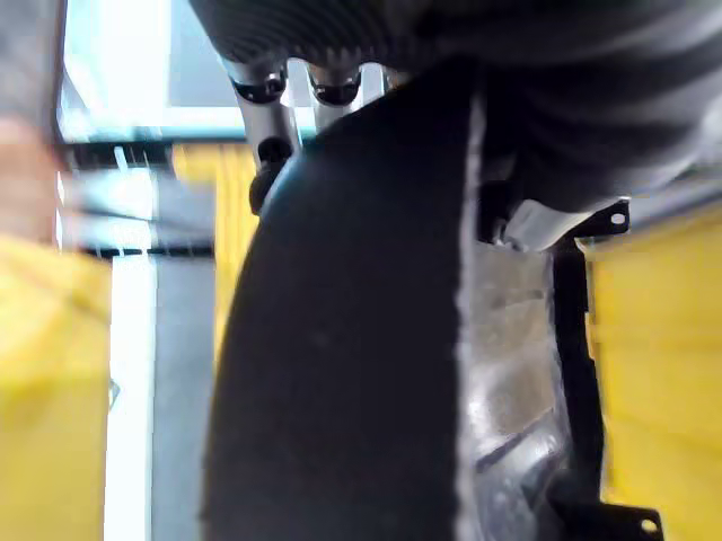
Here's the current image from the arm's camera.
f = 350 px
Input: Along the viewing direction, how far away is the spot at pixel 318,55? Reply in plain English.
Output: 6.9 centimetres from the camera.
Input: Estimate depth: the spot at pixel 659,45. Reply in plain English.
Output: 3.7 centimetres, roughly.
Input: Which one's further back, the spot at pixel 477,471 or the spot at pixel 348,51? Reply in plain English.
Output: The spot at pixel 477,471 is further away.
